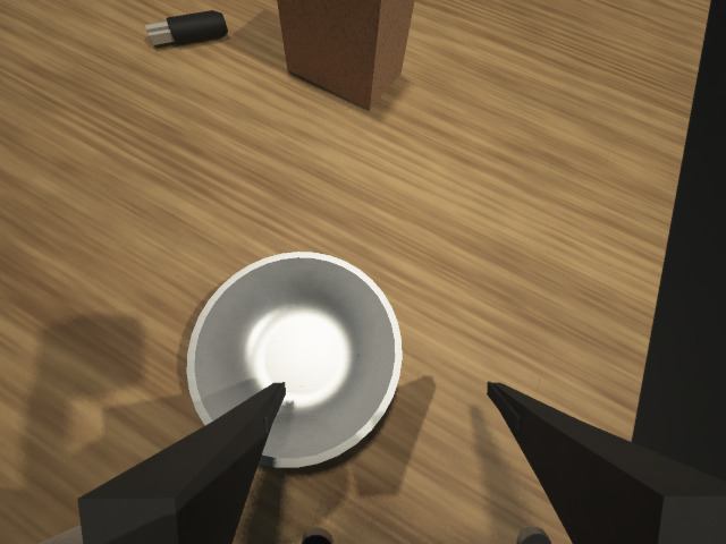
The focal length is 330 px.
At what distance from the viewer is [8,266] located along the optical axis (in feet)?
0.56

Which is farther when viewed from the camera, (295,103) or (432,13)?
(432,13)

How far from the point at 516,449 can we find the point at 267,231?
0.557ft

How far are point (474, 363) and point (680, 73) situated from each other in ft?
1.03

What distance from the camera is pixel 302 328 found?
6.51 inches

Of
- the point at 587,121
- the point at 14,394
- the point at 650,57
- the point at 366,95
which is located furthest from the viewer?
the point at 650,57

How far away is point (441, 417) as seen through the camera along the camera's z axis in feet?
0.52

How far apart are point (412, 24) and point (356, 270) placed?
24.1 centimetres

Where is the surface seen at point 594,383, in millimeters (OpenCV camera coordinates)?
(119, 57, 169)

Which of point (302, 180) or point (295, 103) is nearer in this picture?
point (302, 180)

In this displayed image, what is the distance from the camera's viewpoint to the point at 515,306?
0.18m

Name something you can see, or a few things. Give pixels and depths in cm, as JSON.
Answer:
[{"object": "plug", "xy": [188, 28], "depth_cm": 23.5}, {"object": "box", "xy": [346, 44], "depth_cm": 20.0}, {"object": "bowl", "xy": [302, 346], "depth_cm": 16.2}]

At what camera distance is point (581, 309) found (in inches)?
7.25

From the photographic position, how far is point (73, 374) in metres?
0.15

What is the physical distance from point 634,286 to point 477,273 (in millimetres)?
94

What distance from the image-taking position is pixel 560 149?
9.08 inches

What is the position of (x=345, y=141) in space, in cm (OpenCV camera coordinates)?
(-1.2, -8.8, 22.0)

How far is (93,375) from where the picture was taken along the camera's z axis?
0.505 feet
